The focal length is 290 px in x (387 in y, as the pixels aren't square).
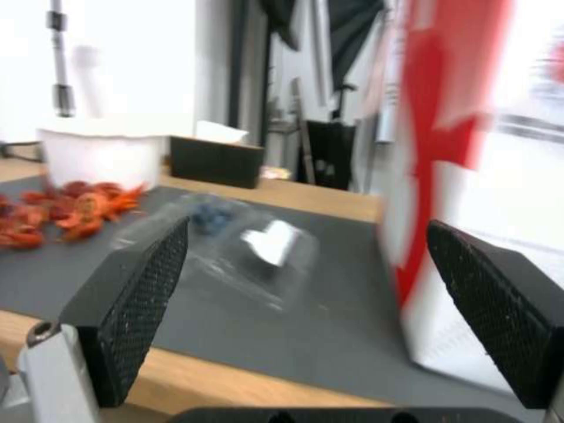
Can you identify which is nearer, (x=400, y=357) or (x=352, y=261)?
(x=400, y=357)

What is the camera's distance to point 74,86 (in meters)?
0.894

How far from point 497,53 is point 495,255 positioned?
0.151 m

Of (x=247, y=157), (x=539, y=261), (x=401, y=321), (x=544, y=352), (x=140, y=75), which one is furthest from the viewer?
(x=140, y=75)

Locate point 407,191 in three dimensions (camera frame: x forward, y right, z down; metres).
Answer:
(0.306, 0.133, -0.016)

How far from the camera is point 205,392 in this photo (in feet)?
0.660

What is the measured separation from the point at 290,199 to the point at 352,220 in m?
0.153

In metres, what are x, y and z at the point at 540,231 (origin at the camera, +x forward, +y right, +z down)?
(0.197, 0.177, 0.010)

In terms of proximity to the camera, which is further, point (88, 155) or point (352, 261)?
point (88, 155)

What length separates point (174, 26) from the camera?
0.806 meters

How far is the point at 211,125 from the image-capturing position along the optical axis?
0.749 meters

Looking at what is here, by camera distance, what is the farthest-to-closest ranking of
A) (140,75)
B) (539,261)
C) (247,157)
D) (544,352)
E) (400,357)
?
(140,75)
(247,157)
(400,357)
(539,261)
(544,352)

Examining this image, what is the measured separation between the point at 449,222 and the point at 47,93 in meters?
1.160

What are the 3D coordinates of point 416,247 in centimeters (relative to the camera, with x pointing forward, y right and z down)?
(26.9, 12.5, 2.5)

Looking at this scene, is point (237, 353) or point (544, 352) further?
point (237, 353)

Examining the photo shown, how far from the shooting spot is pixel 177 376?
0.210 metres

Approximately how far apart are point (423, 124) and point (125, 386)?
28.3 centimetres

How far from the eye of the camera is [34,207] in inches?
14.34

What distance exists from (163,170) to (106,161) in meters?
0.265

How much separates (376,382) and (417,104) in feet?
0.673

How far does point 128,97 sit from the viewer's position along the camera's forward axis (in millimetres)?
873

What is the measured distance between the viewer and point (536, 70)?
182 mm

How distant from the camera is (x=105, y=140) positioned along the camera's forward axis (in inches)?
19.16
